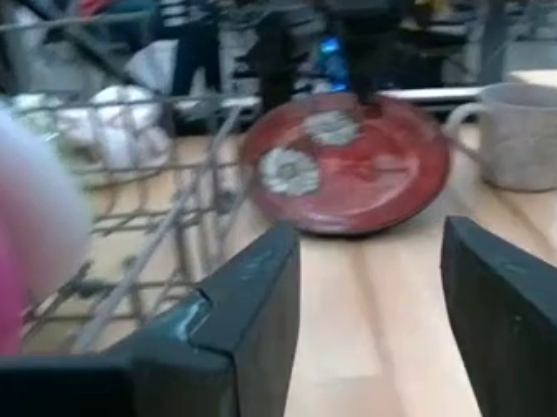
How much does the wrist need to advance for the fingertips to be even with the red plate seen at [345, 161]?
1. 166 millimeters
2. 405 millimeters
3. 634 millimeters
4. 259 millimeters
2.
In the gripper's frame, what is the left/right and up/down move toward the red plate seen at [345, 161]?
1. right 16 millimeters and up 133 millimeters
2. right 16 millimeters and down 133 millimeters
2.
